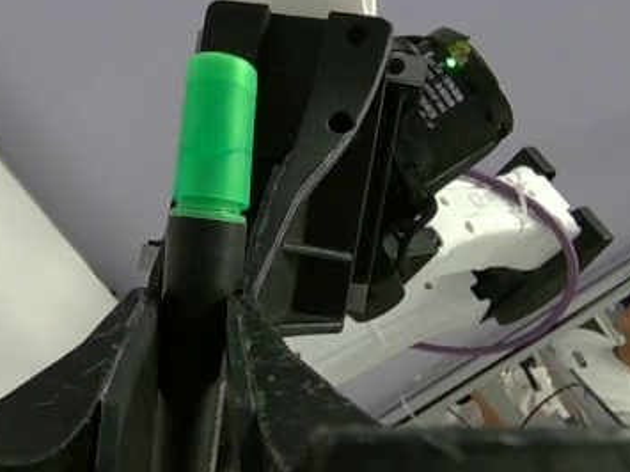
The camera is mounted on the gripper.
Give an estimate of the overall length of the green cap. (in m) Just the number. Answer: 0.035
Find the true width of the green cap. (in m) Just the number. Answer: 0.015
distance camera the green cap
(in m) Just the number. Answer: 0.146
